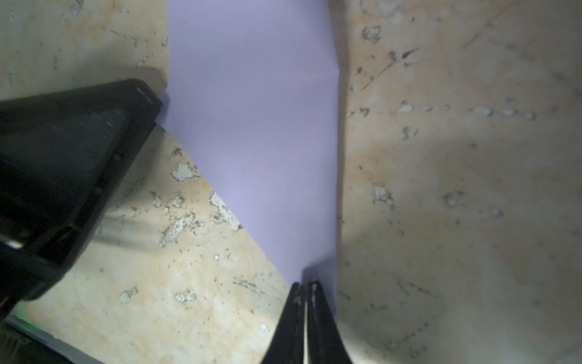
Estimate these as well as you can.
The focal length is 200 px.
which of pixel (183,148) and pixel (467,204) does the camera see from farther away pixel (183,148)
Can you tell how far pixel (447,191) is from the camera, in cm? 7.1 centimeters
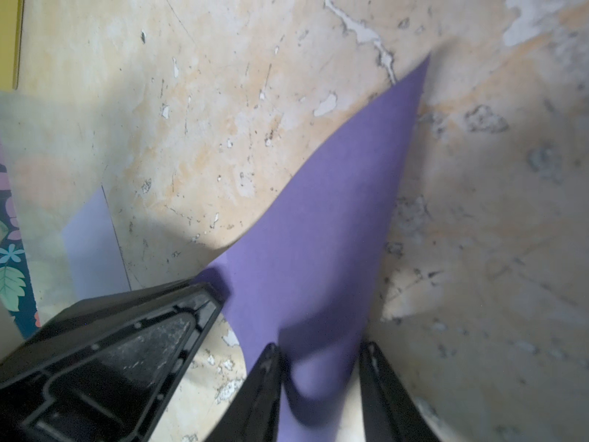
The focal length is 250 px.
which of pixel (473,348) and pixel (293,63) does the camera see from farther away pixel (293,63)
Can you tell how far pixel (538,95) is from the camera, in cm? 5.8 centimeters
